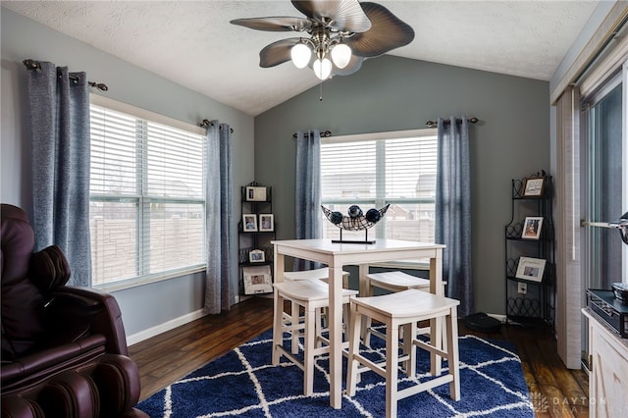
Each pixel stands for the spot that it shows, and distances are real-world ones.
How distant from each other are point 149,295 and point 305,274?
4.80 ft

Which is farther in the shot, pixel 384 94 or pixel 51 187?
pixel 384 94

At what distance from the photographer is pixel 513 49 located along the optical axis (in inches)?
114

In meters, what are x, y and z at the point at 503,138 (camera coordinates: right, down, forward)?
(1.89, -0.70, 3.46)

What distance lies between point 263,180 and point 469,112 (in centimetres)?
254

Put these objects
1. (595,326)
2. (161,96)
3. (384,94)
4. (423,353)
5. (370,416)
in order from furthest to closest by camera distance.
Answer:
(384,94), (161,96), (423,353), (370,416), (595,326)

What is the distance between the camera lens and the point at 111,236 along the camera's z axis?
9.30 ft

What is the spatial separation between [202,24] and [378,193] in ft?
7.98

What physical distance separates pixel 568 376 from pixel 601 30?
2142mm

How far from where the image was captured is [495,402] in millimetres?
1998

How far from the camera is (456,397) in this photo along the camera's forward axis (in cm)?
202

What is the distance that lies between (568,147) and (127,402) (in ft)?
10.2

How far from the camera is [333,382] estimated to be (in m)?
1.95

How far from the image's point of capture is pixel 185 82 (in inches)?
136

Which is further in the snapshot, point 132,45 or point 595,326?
point 132,45

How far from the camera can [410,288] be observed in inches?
98.0

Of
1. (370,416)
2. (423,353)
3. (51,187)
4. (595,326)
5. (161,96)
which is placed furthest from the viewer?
(161,96)

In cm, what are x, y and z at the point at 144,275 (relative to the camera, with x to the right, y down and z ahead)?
(-152, 59, 311)

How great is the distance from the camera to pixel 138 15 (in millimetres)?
2455

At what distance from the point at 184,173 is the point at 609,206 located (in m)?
3.49

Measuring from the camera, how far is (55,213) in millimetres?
2303

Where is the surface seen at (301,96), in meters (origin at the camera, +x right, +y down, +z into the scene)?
(-0.15, -1.41, 4.35)

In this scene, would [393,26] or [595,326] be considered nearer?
[595,326]
